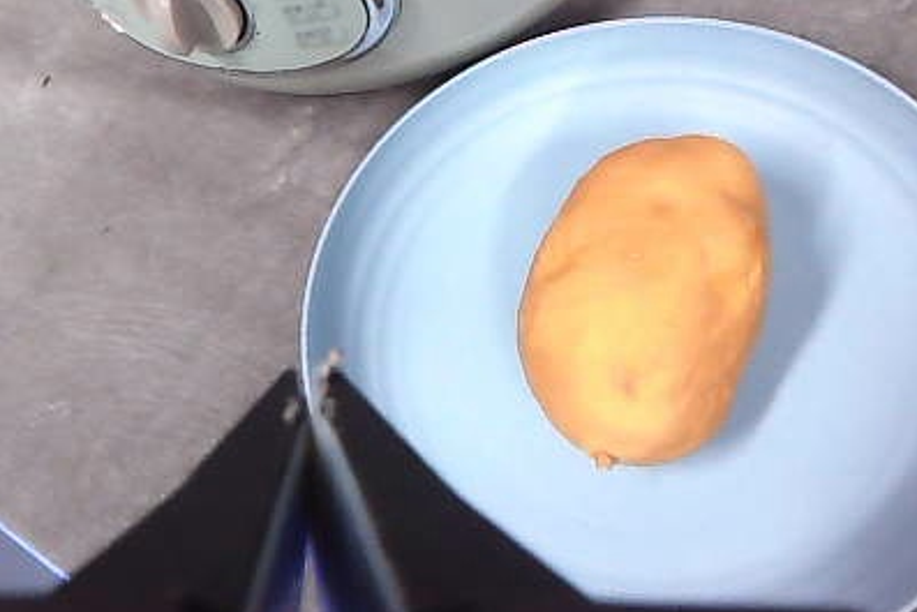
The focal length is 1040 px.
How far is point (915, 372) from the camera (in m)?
0.288
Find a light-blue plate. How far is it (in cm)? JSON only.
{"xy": [860, 469], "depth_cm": 28.2}
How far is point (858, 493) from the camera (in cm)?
28.0
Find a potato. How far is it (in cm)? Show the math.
Position in the image: (650, 273)
Endpoints: (593, 455), (699, 137)
Apparent span = sqrt((699 - 593)^2 + (455 - 137)^2) = 335 px
Actual span: about 9.1 cm
Distance from the camera = focal length * actual span / apparent span = 1040 * 9.1 / 335 = 28.3 cm
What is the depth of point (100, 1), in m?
0.362
